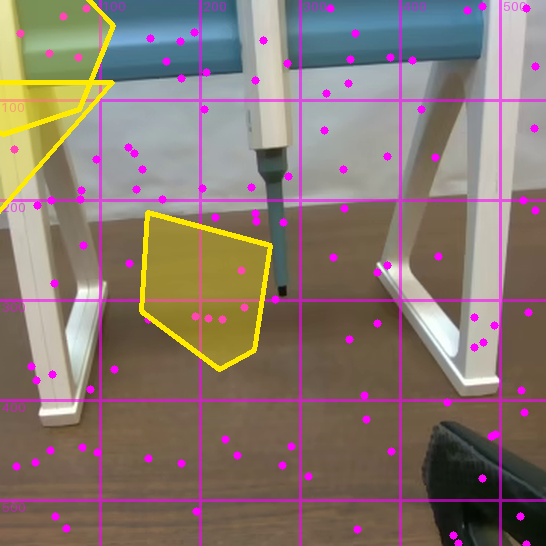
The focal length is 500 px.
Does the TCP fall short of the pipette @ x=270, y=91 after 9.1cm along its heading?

Yes

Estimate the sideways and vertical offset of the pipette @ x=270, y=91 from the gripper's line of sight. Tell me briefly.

Relative to where the gripper currently aims, the pipette @ x=270, y=91 lies 3.0cm right and 3.7cm up.

